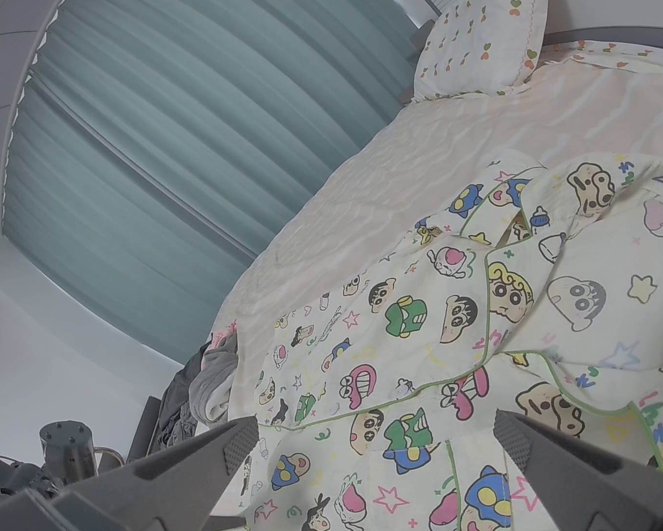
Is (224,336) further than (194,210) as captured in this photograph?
No

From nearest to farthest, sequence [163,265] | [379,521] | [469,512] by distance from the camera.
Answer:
[469,512]
[379,521]
[163,265]

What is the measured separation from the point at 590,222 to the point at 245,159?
1587mm

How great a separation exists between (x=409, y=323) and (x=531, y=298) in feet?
0.403

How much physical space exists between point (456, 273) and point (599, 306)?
0.444 ft

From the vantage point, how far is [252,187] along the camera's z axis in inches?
59.62

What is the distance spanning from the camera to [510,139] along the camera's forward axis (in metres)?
0.297

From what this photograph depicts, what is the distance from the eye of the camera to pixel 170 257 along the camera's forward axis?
68.25 inches

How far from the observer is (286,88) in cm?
122.9

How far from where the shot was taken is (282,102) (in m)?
1.269

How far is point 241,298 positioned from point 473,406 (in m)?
1.116

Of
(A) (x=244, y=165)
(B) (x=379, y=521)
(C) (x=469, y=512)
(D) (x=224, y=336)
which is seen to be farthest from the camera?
(A) (x=244, y=165)

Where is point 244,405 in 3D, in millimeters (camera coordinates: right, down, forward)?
(-179, 268, 444)

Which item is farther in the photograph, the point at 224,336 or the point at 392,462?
the point at 224,336

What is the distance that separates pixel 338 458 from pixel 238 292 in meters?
1.200

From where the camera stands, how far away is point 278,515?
0.199 m

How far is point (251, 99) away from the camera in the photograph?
125.7 centimetres

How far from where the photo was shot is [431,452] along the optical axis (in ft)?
0.478

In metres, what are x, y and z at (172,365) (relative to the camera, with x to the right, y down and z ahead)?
(-1.633, 0.952, 2.231)

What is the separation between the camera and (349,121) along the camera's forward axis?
4.344 ft

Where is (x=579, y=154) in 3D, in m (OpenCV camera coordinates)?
(0.263, -0.133, 0.186)

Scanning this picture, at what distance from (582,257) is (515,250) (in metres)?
0.055
